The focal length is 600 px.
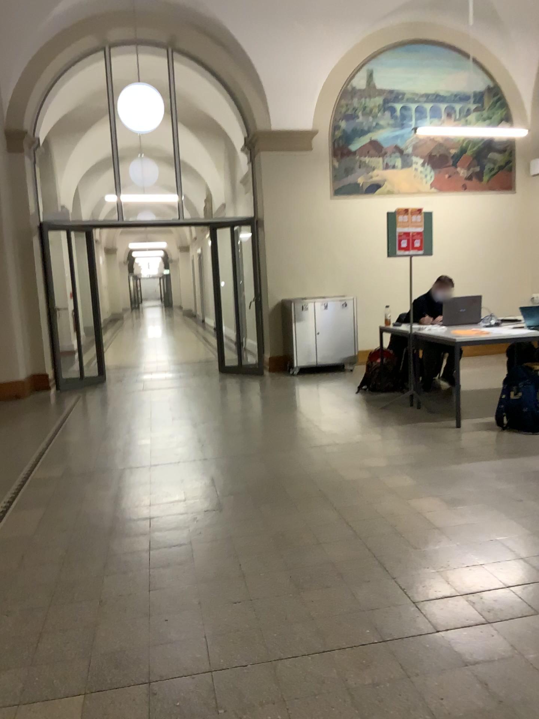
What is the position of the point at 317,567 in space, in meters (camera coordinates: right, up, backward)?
(0.21, -0.93, -2.59)

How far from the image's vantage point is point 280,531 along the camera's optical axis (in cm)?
299

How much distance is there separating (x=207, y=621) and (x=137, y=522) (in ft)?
3.51

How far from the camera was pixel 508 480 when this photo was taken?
352cm

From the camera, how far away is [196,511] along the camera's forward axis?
3.31 meters

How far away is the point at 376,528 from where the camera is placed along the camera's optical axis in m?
2.96

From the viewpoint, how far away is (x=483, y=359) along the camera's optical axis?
478cm

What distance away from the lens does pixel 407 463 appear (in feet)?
12.9

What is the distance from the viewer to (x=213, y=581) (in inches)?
99.3

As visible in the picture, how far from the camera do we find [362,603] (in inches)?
89.9

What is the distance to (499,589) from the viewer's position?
7.64ft

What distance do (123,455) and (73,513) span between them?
1099mm

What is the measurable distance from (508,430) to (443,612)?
2.64m

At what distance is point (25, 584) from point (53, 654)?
0.59 meters

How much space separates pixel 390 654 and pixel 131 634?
92 centimetres

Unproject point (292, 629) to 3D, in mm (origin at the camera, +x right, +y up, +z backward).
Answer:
(85, -995, -2148)

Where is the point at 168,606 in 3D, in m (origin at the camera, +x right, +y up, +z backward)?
(-0.39, -1.00, -2.35)
